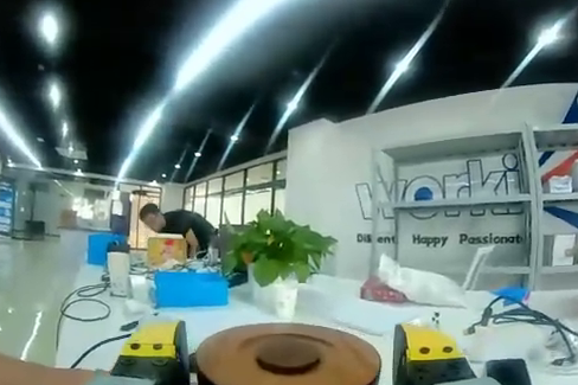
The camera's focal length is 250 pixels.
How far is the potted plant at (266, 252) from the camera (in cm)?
83.8
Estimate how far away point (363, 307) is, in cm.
71.2
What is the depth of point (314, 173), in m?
3.616
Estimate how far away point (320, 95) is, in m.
3.244
